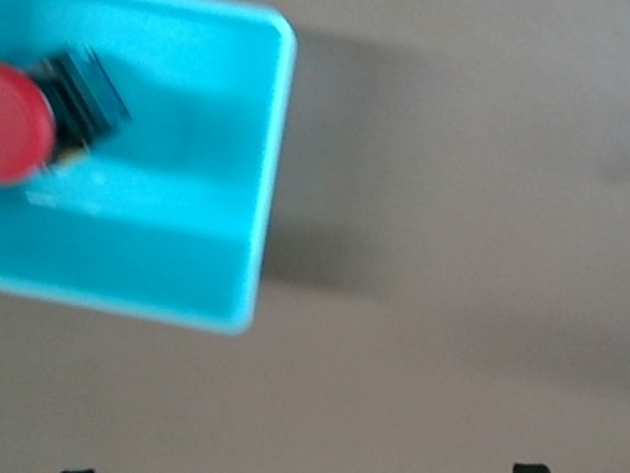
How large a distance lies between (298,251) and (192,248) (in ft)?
0.154

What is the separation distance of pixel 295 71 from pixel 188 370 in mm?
149

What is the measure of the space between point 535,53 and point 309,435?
0.204 m

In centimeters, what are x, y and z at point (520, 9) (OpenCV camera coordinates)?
(8.3, -9.2, 27.6)

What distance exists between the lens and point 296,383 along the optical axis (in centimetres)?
33.3

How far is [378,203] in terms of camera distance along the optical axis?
0.999 ft

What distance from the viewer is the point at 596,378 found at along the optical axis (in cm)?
32.1

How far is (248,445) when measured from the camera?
345 mm

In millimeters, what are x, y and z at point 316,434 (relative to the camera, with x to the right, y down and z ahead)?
(1, 95, 341)

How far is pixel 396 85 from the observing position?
0.949ft

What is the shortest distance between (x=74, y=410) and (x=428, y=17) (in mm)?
247

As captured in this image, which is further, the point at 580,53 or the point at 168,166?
the point at 168,166

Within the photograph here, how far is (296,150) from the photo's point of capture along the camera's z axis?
30.1 cm

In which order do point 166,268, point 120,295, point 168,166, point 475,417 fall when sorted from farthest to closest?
point 475,417, point 168,166, point 166,268, point 120,295

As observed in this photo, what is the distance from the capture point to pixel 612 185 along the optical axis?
0.964ft

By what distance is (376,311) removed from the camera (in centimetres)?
31.9
